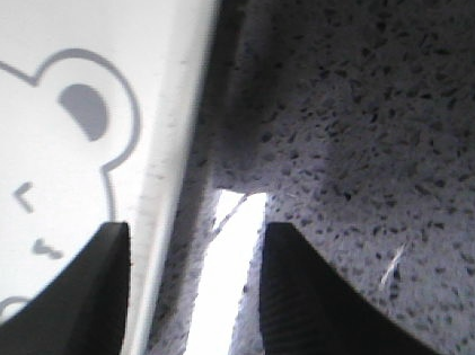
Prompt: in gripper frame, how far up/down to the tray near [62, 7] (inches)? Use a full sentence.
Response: The up/down offset of the tray near [62, 7] from the tool axis, in the tool frame, is 1.8 inches up.

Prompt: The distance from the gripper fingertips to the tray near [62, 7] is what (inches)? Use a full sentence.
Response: The separation between the fingertips and the tray near [62, 7] measures 3.0 inches.

